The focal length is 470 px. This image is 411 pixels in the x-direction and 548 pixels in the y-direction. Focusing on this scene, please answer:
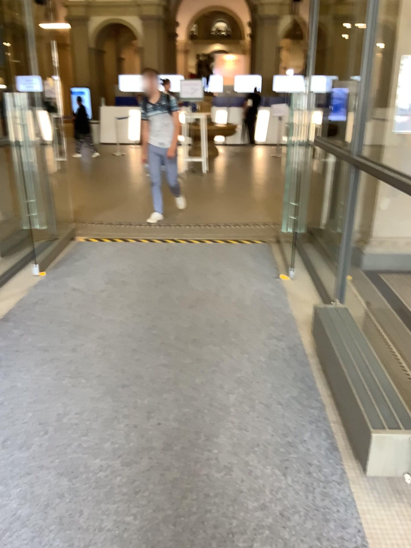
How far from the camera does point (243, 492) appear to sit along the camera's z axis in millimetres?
1894

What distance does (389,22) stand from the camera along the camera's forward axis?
12.4ft

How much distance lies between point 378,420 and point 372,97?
3076mm

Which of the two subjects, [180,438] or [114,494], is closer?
[114,494]

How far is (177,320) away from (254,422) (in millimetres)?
1225

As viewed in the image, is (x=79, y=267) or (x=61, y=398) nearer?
(x=61, y=398)

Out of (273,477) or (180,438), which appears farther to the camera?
(180,438)

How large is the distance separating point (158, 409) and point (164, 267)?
2.13 metres

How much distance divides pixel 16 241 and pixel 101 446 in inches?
122

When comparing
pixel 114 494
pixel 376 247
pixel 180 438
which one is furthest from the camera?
pixel 376 247

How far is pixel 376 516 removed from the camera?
1.78 metres

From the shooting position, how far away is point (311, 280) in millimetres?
4048

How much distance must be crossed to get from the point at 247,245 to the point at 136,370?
8.34 feet

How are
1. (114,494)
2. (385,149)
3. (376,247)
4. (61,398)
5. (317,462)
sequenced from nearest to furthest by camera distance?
(114,494), (317,462), (61,398), (385,149), (376,247)

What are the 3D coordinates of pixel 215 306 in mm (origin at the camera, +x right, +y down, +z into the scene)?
(73, 252, 3580)

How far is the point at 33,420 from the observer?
2.32 m

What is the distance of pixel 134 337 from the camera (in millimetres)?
3124

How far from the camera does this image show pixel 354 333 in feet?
8.36

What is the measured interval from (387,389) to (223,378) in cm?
93

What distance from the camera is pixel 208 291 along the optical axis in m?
3.86

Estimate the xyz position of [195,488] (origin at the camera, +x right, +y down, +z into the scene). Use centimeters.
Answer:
(-4, 88, 192)

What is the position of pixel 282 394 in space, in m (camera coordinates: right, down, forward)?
(0.42, 0.65, 2.52)

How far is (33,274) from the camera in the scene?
13.8 ft
